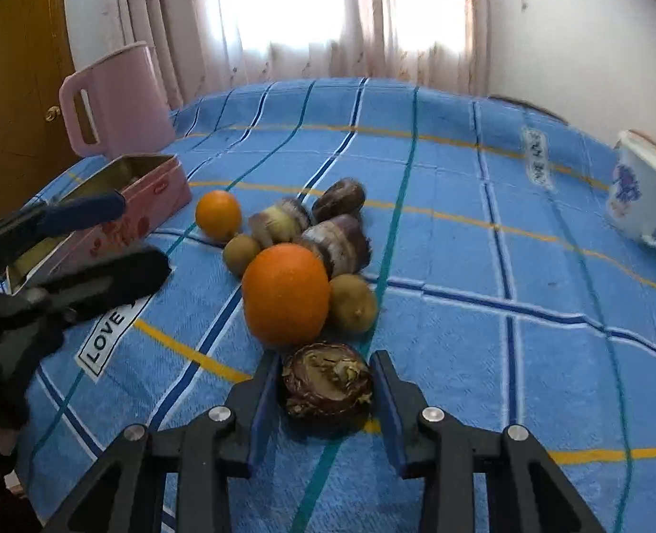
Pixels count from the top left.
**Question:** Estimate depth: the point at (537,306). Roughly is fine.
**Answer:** 14 centimetres

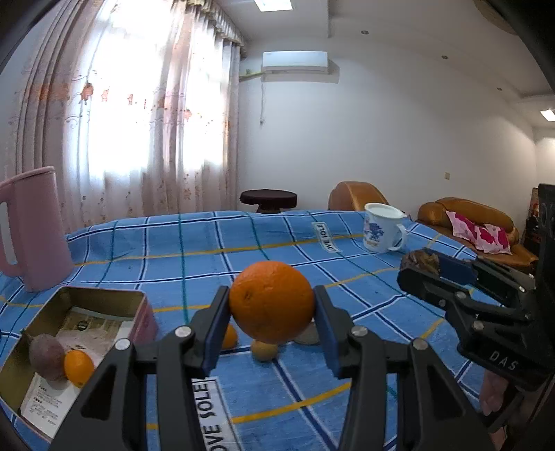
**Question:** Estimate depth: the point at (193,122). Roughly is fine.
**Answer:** 155 centimetres

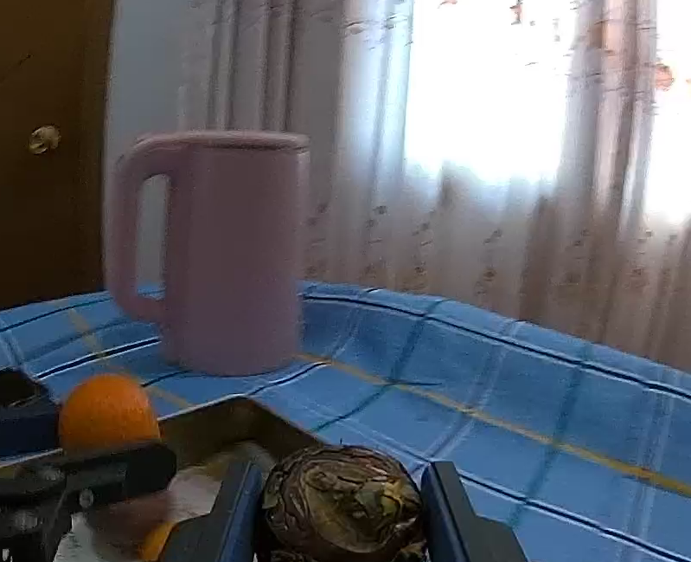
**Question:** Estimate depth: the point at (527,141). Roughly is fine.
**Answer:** 129 centimetres

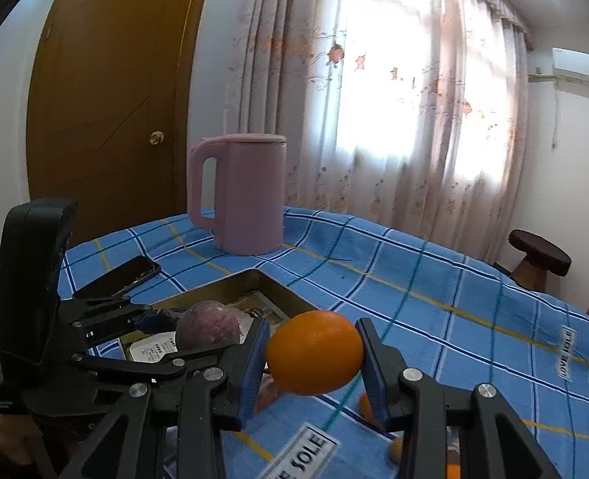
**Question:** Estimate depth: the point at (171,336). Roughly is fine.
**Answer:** 26 centimetres

